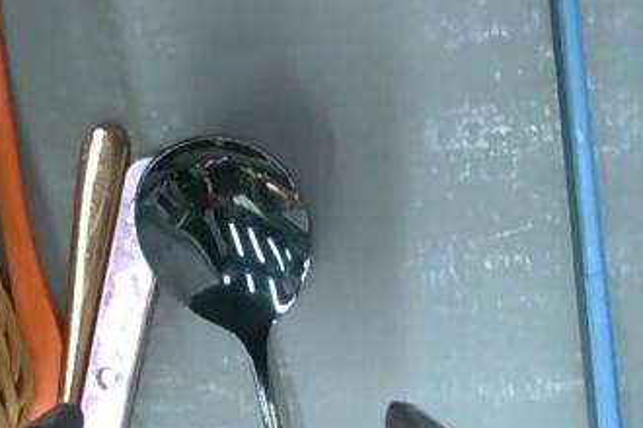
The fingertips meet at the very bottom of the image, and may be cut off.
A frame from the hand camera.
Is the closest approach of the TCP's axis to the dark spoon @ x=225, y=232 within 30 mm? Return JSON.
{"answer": true}
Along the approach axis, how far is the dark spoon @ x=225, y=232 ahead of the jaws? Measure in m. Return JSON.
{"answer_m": 0.038}
